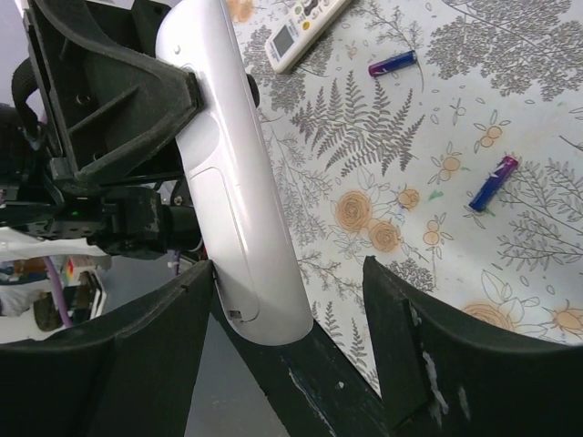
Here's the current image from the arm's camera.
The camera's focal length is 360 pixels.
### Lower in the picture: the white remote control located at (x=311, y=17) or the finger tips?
The finger tips

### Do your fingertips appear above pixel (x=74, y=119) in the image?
No

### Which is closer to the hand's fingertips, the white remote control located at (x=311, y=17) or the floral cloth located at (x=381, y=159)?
The floral cloth

